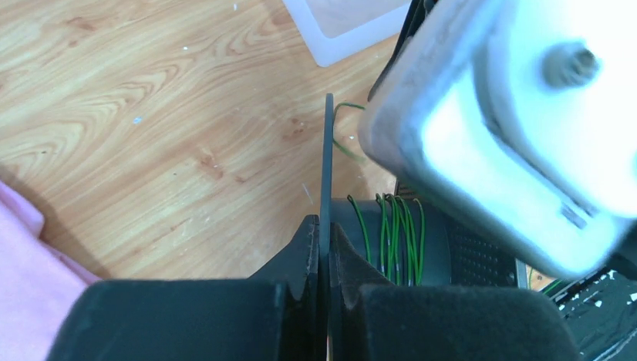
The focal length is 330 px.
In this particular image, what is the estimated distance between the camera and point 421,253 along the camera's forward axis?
0.530ft

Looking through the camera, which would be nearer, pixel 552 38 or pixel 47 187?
pixel 552 38

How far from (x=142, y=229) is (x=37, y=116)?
0.142m

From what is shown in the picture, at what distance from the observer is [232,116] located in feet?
1.067

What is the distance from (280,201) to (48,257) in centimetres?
19.2

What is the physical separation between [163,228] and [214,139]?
96 mm

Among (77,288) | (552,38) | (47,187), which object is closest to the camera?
(552,38)

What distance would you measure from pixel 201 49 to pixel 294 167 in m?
0.147

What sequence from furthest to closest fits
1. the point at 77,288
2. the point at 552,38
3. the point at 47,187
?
the point at 47,187
the point at 77,288
the point at 552,38

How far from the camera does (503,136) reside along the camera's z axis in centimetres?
4.2

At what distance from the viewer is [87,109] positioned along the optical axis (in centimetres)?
31.4

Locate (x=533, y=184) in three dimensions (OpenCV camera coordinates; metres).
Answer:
(0.029, 0.001, 0.044)

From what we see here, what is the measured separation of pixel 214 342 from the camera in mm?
30

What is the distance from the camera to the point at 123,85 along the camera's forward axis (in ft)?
1.047

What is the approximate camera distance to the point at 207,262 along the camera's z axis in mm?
311

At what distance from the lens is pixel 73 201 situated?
306 mm

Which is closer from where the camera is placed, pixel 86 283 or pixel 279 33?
pixel 86 283

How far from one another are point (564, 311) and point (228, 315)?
424 mm

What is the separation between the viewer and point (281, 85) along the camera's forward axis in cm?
33.2

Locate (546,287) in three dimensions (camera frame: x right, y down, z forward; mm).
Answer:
(239, 112, 339)

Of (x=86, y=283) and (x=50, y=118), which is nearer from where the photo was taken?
(x=86, y=283)

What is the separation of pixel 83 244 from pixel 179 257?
86mm

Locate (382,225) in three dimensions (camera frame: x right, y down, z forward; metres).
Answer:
(0.032, 0.023, 0.169)
